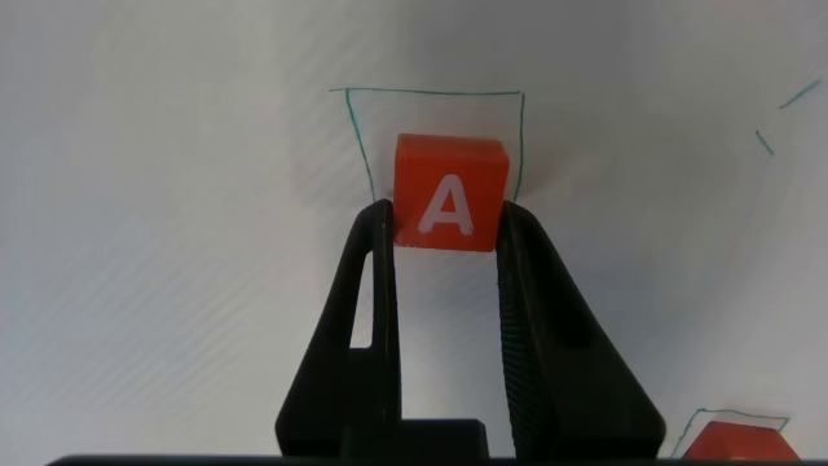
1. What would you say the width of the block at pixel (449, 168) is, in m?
0.029
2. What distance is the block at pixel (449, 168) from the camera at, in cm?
10.6
